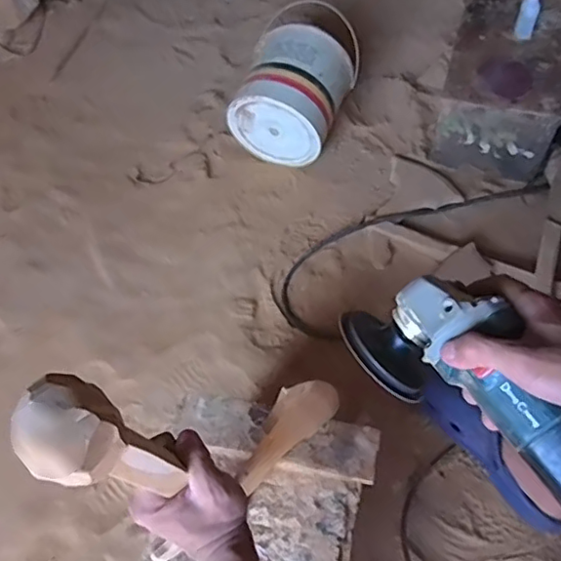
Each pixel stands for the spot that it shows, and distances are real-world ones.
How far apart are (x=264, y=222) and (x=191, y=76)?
1.363ft

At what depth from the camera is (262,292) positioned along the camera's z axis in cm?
97.4

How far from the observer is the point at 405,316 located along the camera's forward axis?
0.480 metres

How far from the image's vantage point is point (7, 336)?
37.57 inches

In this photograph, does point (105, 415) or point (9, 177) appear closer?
point (105, 415)

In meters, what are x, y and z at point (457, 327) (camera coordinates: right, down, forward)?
(0.134, 0.035, 0.439)

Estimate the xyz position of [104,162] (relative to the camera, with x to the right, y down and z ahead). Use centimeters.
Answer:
(-33.5, -22.7, 112.8)

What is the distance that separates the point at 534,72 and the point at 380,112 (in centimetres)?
30.2

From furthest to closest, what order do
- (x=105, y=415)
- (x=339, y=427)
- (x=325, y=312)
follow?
1. (x=325, y=312)
2. (x=339, y=427)
3. (x=105, y=415)

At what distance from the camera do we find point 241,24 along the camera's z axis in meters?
1.301

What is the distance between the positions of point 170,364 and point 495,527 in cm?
51.4

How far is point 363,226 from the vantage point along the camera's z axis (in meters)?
1.019

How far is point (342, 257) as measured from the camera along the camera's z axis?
1.000m

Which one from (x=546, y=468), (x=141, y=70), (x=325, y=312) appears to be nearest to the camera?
(x=546, y=468)

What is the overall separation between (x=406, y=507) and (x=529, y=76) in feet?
2.352

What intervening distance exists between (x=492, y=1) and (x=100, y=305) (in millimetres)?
877

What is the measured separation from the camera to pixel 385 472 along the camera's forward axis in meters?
0.811

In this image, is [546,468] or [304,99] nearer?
[546,468]

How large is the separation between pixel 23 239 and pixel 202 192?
323 mm

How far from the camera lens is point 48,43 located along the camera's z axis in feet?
4.226

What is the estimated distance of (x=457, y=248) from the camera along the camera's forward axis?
37.63 inches

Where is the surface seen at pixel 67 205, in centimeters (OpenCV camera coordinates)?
(-38.6, -13.8, 107.7)

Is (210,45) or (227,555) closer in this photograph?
(227,555)
